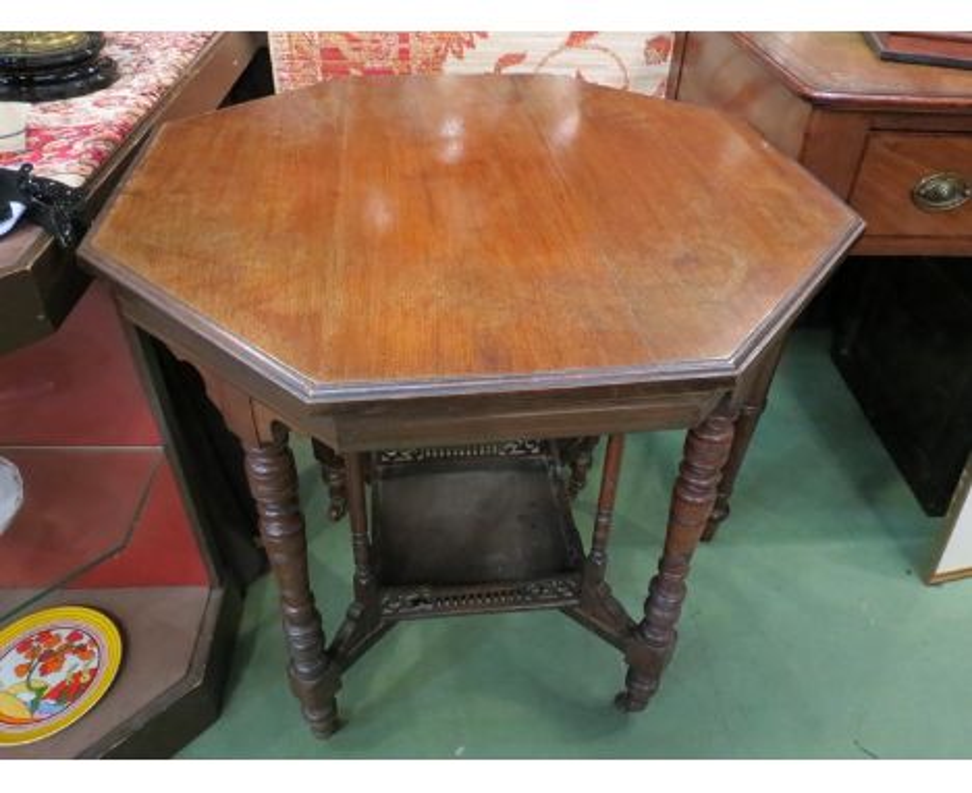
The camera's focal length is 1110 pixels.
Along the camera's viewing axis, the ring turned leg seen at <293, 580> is 1.5 meters out.
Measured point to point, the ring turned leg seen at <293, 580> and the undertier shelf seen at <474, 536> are 0.4 meters apart.
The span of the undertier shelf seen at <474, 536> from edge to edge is 0.3 meters.
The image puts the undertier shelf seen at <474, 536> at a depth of 1.7 meters.
